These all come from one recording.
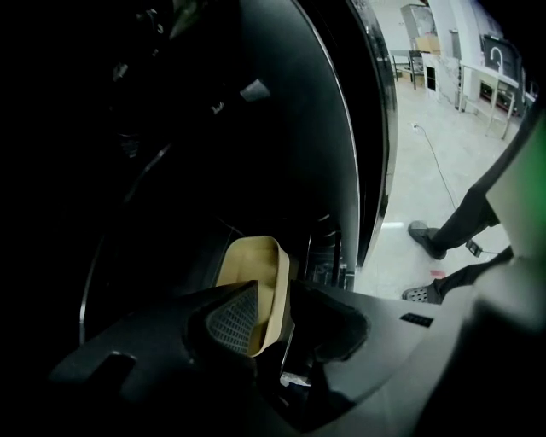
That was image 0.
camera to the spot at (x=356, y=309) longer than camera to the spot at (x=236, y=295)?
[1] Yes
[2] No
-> 2
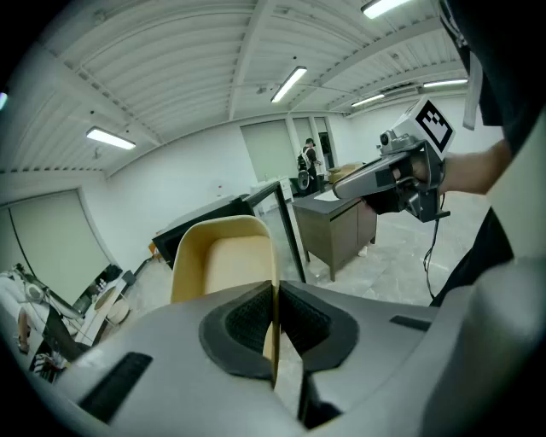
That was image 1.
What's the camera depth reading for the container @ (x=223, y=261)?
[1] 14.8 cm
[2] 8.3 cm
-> 1
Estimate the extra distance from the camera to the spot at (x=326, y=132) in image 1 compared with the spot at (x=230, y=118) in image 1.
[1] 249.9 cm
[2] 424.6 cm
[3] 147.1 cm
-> 3
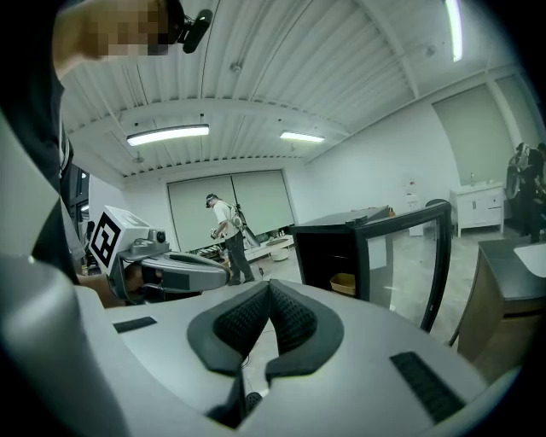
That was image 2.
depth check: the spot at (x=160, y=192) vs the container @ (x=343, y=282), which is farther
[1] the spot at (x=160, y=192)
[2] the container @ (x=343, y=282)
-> 1
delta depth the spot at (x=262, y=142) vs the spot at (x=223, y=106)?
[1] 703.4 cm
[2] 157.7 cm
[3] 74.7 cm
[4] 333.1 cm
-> 2
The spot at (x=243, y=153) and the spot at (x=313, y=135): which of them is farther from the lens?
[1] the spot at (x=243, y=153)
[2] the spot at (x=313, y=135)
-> 1
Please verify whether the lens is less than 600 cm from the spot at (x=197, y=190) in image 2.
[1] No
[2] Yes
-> 2
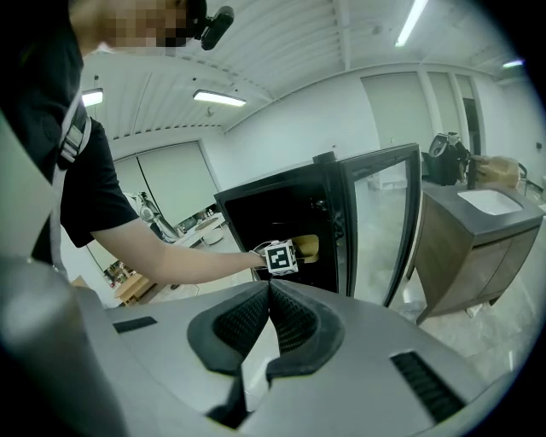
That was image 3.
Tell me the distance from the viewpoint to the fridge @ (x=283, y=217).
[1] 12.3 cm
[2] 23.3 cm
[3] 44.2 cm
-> 3
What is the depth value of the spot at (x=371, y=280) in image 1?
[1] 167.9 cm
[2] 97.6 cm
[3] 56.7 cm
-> 2
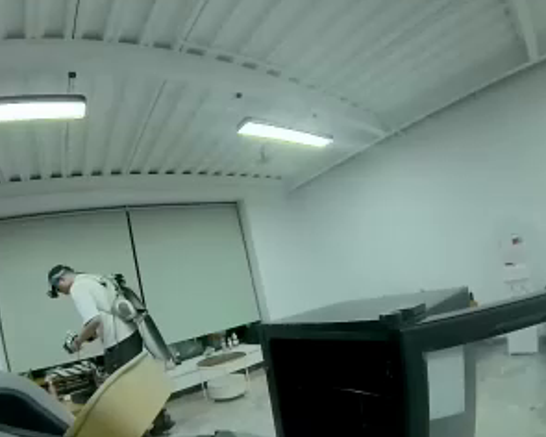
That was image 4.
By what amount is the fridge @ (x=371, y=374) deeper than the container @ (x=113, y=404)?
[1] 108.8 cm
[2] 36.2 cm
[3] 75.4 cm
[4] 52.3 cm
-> 2
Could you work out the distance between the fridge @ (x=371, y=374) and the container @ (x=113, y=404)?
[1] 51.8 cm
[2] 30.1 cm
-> 1
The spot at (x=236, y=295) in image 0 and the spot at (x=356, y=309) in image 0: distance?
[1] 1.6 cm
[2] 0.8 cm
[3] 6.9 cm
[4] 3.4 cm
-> 3
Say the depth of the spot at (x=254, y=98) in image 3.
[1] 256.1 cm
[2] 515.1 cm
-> 1
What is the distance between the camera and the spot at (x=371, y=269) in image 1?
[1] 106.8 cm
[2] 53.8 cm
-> 1
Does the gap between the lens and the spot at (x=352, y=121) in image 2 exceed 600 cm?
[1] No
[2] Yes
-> 1
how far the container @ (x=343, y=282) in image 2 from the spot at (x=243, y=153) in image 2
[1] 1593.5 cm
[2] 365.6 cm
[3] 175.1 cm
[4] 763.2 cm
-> 2
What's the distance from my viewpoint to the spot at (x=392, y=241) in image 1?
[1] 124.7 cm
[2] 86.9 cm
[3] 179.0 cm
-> 1
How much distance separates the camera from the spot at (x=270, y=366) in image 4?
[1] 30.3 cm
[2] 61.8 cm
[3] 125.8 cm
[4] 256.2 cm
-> 2
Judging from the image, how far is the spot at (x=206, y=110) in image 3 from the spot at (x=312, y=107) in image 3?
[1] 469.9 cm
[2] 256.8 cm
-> 2
